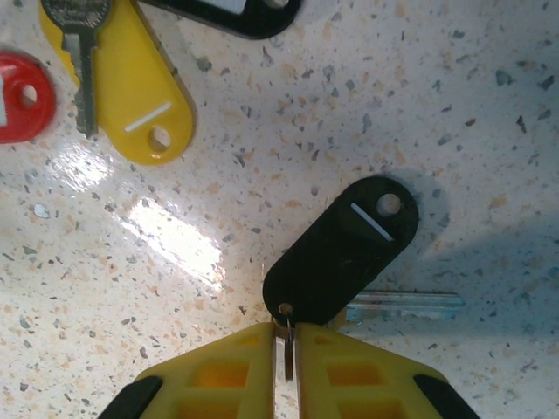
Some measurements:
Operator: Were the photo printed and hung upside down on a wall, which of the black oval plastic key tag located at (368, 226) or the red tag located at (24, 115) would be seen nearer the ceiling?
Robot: the black oval plastic key tag
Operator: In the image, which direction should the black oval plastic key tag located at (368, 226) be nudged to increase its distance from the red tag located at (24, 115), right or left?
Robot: right
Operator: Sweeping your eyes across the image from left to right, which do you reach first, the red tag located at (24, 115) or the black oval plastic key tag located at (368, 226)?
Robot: the red tag
